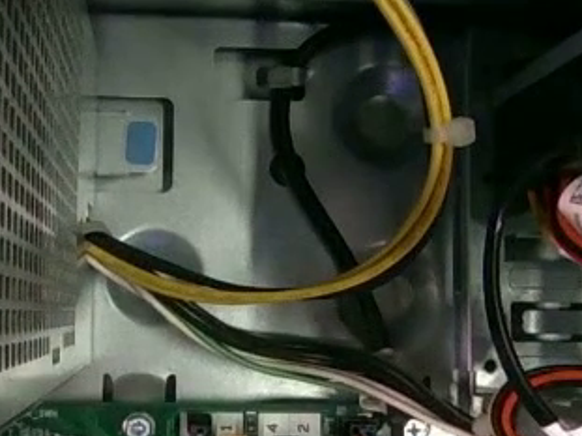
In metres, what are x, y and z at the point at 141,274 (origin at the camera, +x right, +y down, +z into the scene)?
(-0.035, 0.013, 0.172)

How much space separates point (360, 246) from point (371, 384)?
4.1cm

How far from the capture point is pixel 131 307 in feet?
0.658

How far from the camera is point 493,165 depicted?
0.217 metres

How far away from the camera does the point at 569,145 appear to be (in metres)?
0.151

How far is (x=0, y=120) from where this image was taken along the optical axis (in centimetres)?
8.1

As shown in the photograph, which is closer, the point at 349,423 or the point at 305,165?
the point at 349,423

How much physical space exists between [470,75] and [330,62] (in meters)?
0.040

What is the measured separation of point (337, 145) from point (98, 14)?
78mm

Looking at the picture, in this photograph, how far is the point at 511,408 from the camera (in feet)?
0.586

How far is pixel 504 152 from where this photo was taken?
0.210 meters

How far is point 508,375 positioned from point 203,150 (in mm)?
105

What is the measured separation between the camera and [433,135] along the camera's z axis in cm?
14.3

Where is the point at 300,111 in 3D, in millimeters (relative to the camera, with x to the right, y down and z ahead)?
(2, -30, 217)

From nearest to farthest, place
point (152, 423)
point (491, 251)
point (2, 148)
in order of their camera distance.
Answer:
point (2, 148), point (491, 251), point (152, 423)

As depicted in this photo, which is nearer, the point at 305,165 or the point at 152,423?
the point at 152,423

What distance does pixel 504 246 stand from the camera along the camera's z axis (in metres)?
0.216

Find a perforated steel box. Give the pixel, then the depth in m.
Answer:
(0,131), 0.081 m
